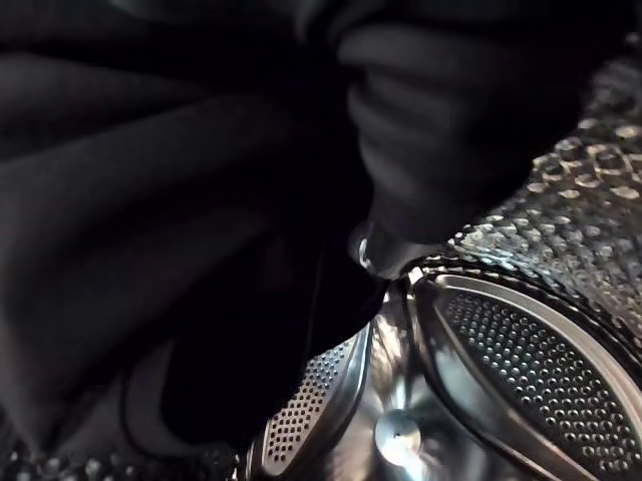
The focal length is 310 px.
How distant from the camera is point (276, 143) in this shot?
0.08m

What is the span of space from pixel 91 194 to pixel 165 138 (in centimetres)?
2.0

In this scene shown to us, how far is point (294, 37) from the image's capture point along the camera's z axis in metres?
0.06

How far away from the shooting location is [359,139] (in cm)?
7.9

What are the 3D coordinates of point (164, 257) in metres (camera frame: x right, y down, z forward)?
(-0.040, 0.000, 0.078)

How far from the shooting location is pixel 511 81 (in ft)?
0.16

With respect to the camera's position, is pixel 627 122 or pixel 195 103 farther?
pixel 627 122

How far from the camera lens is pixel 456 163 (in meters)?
0.06

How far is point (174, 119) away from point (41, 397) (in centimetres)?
7.2

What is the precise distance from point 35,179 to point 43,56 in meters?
0.03

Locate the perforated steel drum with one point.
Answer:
[542, 370]

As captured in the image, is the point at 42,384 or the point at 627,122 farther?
the point at 627,122

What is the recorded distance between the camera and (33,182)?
0.06 meters

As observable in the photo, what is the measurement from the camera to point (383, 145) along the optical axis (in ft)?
0.23

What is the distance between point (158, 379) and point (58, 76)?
0.07m

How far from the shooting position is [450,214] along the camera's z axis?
0.07 metres

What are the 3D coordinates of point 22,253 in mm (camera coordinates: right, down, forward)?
(-64, -1, 66)

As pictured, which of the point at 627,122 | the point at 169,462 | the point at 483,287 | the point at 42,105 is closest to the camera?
the point at 42,105
